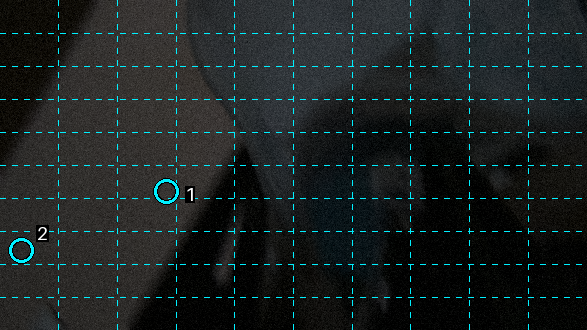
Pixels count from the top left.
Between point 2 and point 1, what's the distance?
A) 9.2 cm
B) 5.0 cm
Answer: A)
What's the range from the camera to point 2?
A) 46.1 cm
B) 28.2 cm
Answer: B)
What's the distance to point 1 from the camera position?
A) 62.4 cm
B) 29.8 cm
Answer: B)
